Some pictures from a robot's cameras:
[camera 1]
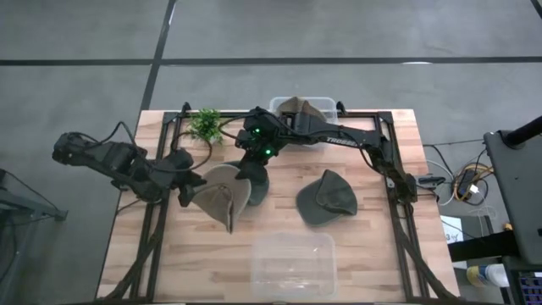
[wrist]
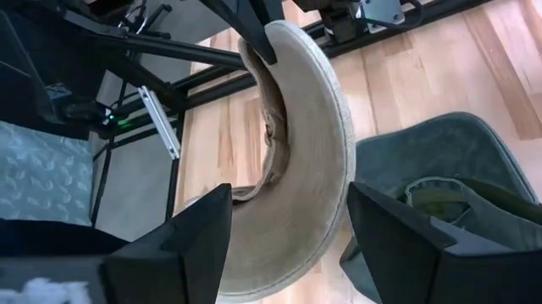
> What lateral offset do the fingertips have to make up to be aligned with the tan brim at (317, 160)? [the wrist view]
Right: 1.3 centimetres
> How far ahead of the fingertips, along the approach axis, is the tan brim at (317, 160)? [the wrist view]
3.2 centimetres
